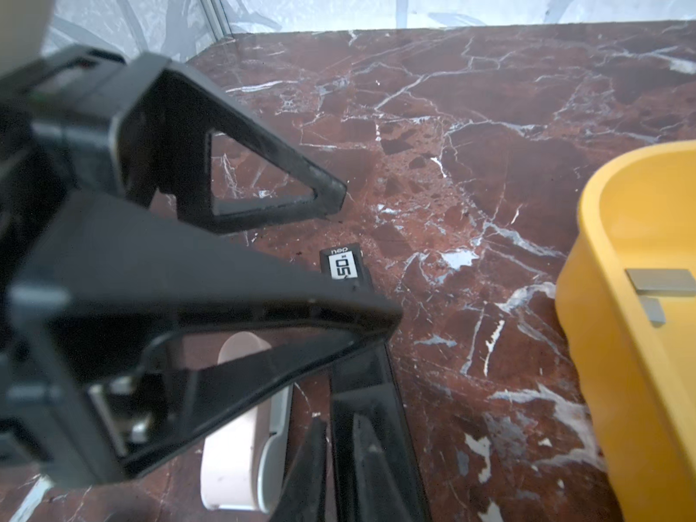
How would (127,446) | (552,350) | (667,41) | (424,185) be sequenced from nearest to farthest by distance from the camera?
(127,446) < (552,350) < (424,185) < (667,41)

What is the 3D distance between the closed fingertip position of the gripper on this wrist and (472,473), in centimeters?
7.6

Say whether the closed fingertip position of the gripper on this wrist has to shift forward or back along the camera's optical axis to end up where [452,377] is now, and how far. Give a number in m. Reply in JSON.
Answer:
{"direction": "forward", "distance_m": 0.059}

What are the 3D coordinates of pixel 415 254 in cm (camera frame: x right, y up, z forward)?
(4.5, 0.4, 20.1)

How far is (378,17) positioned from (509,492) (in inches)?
23.02

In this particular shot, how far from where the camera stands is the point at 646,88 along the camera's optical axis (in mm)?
268

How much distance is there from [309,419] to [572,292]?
0.135m

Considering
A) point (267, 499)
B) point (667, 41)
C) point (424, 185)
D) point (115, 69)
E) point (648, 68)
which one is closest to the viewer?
point (115, 69)

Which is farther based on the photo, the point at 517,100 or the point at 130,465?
the point at 517,100

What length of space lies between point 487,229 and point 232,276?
0.631ft

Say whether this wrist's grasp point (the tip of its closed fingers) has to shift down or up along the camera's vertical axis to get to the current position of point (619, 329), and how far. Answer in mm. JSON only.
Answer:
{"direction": "up", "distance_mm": 31}

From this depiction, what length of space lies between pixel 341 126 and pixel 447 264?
0.194 metres

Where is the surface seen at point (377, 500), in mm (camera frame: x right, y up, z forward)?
(6, -47, 61)

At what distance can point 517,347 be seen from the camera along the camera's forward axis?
15.7cm

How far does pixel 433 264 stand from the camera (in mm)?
194

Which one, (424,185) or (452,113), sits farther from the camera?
(452,113)

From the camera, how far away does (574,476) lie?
12.4 centimetres

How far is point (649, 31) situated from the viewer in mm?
323

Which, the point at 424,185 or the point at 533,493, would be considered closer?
the point at 533,493

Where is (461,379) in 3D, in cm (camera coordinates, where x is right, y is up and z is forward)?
(5.7, -5.6, 15.2)

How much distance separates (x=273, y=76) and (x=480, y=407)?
0.450 m

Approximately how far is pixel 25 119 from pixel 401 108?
1.012 ft

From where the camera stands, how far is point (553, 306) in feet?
0.547

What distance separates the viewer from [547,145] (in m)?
0.244

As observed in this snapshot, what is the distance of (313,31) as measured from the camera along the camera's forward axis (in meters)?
0.508

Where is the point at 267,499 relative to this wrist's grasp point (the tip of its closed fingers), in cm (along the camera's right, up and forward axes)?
(-2.8, -4.1, 2.6)

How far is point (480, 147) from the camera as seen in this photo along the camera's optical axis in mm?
256
